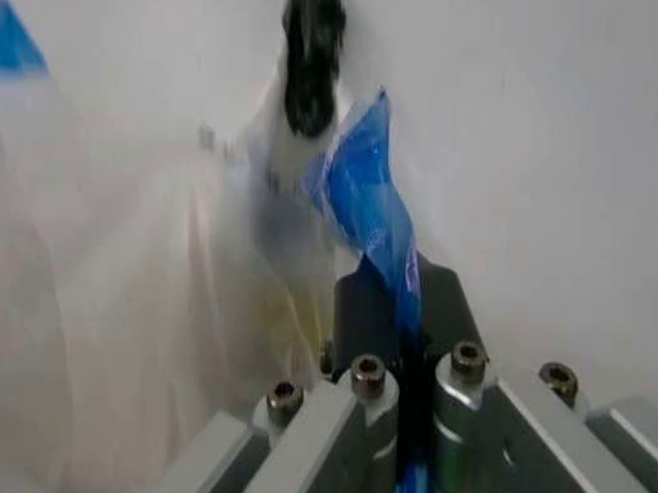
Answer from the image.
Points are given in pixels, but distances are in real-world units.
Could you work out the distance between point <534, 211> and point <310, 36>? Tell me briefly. Estimated: 244 millimeters.
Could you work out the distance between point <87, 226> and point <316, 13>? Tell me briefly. Estimated: 353 millimeters.
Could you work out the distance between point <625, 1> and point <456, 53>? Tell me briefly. Estimated: 138 millimeters.
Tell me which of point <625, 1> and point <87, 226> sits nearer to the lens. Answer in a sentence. Point <625, 1> is in front.
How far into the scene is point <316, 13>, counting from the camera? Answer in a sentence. That's 370 millimeters.
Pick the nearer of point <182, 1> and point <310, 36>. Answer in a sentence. Point <310, 36> is nearer.
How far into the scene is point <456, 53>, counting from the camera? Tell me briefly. About 375 millimeters from the camera.
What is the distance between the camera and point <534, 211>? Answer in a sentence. Its depth is about 387 millimeters.
